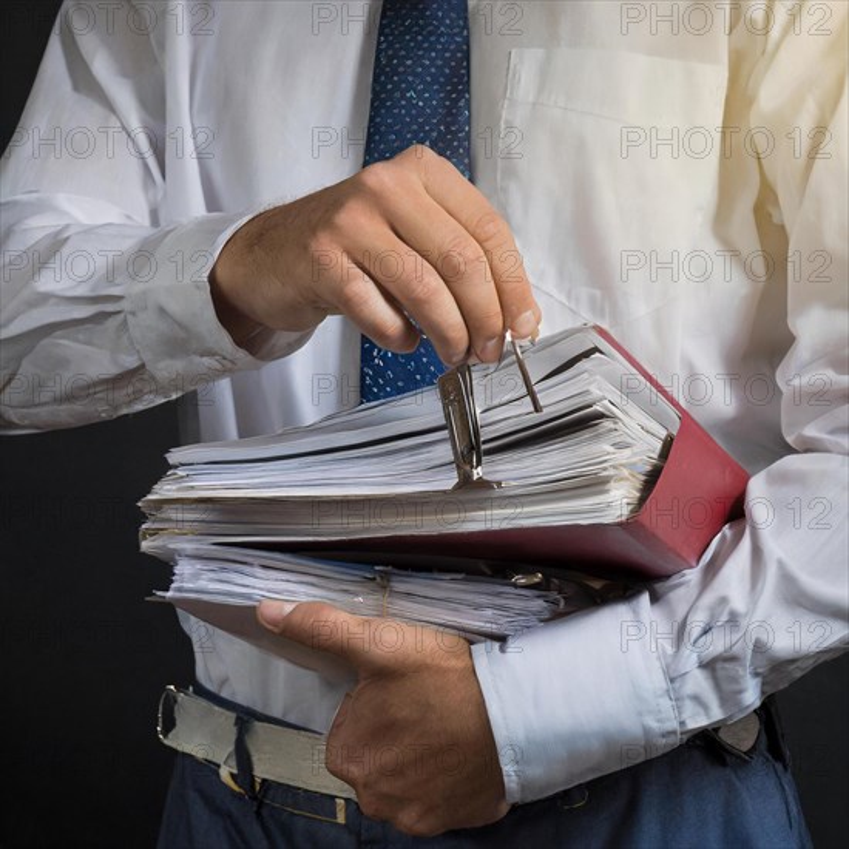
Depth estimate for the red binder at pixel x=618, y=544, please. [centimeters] 85.6
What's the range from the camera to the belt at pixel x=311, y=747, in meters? 1.051
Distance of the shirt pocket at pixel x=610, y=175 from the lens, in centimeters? 107.3
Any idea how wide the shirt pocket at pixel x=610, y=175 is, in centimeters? 12.3
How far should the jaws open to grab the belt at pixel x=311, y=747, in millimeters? 31
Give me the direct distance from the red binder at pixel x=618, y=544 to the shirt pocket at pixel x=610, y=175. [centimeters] 28.9
